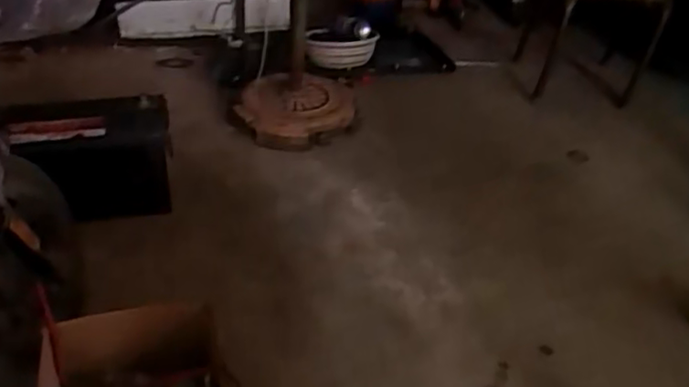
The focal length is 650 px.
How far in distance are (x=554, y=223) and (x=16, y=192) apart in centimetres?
114.7

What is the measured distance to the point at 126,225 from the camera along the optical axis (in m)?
1.37

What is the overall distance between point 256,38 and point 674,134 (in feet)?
4.43

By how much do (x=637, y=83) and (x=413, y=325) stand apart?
4.288 ft

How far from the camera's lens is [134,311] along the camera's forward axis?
0.98 metres

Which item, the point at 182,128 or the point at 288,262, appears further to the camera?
the point at 182,128

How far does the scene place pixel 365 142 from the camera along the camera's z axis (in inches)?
65.23

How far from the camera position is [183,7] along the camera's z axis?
6.987 feet

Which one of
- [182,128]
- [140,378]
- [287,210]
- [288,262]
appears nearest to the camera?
[140,378]

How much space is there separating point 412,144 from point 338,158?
0.19 metres

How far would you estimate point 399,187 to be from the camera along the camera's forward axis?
5.024 feet

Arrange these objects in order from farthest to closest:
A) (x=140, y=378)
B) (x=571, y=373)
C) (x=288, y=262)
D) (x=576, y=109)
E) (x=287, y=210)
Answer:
1. (x=576, y=109)
2. (x=287, y=210)
3. (x=288, y=262)
4. (x=571, y=373)
5. (x=140, y=378)

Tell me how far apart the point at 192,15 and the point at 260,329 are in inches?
51.40

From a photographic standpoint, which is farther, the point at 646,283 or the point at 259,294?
the point at 646,283

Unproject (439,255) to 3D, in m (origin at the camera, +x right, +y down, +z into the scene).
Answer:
(0.200, 0.129, 1.359)

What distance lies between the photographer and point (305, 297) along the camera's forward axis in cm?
124.4

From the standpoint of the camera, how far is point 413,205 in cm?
148.3

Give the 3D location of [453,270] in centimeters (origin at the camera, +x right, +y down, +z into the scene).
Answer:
(22.4, 15.9, 133.2)

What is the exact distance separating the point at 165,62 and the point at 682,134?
156.8 centimetres

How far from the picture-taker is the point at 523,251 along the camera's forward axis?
1416 mm

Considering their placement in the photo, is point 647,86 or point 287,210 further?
point 647,86

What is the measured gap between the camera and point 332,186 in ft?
5.16

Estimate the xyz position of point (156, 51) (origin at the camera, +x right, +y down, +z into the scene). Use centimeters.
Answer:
(-58.9, -44.6, 203.7)
